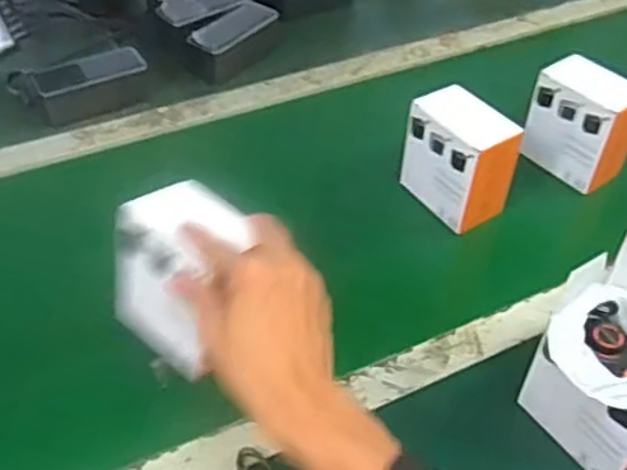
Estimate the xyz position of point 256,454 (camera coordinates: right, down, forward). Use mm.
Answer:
(-43, 167, 559)

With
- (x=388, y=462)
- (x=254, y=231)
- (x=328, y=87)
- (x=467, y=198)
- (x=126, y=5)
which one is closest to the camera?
(x=388, y=462)

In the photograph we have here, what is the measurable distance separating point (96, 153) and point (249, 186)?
179 millimetres

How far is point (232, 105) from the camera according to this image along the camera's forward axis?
0.888 meters

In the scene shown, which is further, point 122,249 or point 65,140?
point 65,140

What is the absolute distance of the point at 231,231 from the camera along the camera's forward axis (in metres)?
0.544

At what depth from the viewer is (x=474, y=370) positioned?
0.622m

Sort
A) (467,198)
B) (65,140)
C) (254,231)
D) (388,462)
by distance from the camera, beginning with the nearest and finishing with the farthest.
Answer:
(388,462) < (254,231) < (467,198) < (65,140)

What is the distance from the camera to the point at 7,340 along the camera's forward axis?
89.4 centimetres

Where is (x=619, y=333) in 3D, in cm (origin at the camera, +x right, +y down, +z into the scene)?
(22.3, 7.1, 53.6)

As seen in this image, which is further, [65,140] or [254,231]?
[65,140]

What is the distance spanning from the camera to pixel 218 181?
85.9 cm

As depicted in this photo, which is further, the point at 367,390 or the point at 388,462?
the point at 367,390

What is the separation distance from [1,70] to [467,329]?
65.9 cm

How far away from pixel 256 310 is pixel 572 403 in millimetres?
265

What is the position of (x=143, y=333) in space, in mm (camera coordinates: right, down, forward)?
(-134, 77, 574)

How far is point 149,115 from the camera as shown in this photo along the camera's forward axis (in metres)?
0.870

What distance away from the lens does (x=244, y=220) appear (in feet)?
1.819

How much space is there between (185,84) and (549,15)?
1.774ft

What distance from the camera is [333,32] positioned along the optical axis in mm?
1072

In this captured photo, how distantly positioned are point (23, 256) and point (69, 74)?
22.1 centimetres

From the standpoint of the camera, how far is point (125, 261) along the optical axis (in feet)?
1.822

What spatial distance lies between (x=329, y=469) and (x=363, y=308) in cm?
43.8
